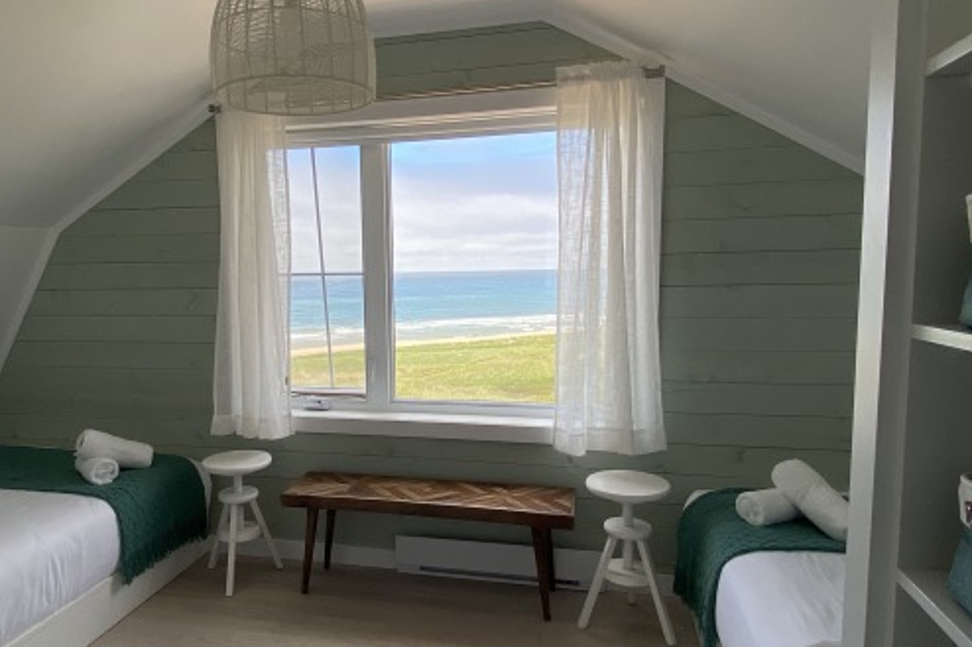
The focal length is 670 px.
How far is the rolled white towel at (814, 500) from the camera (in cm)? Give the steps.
Edges: (775, 465), (847, 533)
Actual size ~ 31.1 cm
Apparent size = sqrt((847 - 775)**2 + (533 - 465)**2) = 99 px
Distance from the camera = focal length * actual size / apparent size = 670 * 31.1 / 99 = 210.5 cm
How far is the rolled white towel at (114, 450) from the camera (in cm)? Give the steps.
Edges: (76, 441), (153, 458)
Actual size ~ 33.9 cm
Apparent size = sqrt((153 - 76)**2 + (458 - 441)**2) = 79 px
Distance from the camera = focal length * actual size / apparent size = 670 * 33.9 / 79 = 287.5 cm
